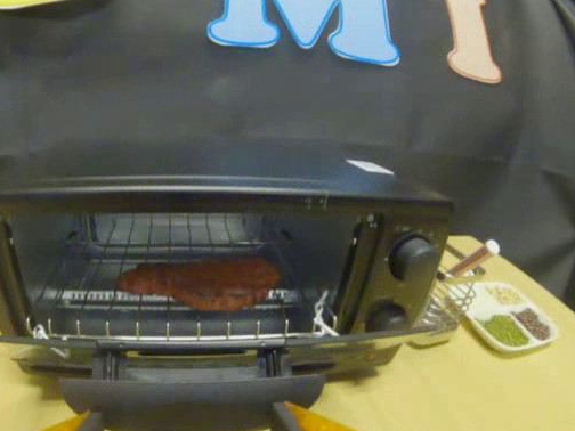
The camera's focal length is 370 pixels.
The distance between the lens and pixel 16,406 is 7.4 inches.
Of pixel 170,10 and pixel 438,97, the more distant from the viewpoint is pixel 438,97.
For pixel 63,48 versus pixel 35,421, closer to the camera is pixel 35,421.
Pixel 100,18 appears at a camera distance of 17.8 inches.
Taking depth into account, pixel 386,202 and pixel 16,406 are 12.6 inches apart.
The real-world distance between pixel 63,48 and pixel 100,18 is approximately 3.3 inches.
